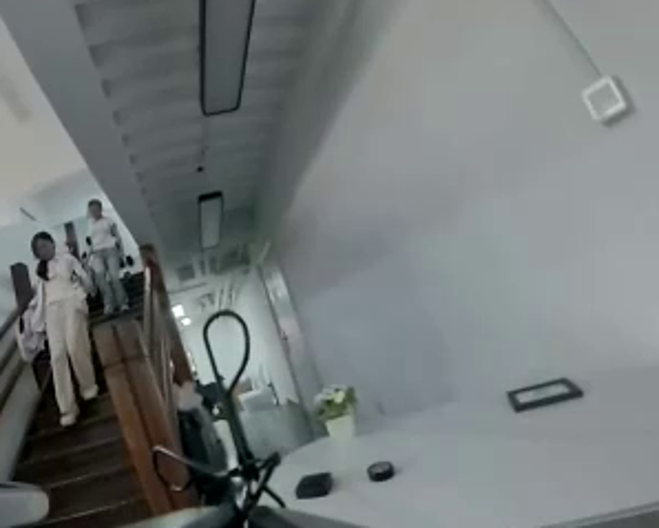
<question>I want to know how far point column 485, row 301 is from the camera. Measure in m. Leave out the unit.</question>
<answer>1.23</answer>
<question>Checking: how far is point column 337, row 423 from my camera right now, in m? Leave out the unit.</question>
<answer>0.79</answer>
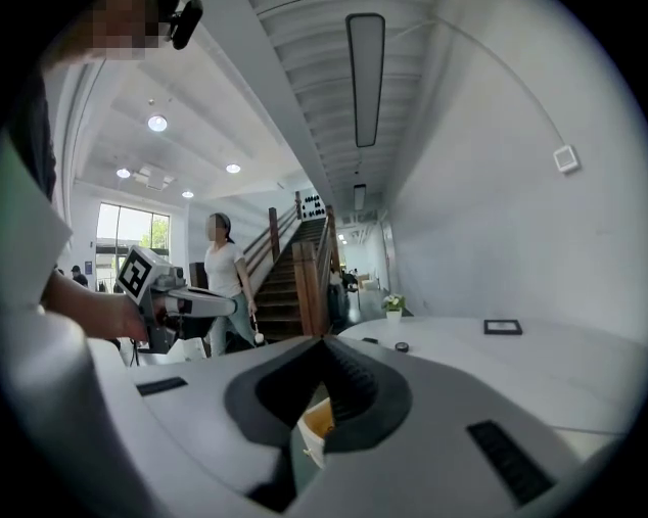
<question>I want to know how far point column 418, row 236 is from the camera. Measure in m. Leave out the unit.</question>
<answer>1.84</answer>
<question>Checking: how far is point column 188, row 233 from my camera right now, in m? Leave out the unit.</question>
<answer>1.48</answer>
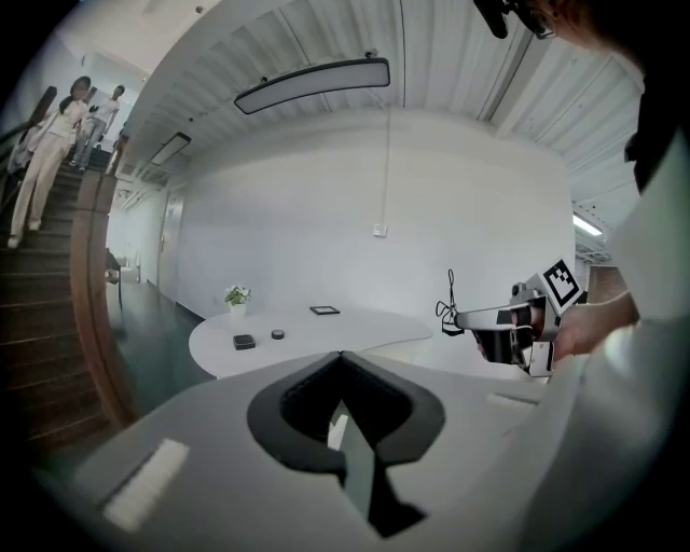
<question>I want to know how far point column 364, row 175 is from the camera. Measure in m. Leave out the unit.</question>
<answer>1.21</answer>
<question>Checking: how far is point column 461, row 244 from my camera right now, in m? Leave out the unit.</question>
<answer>1.04</answer>
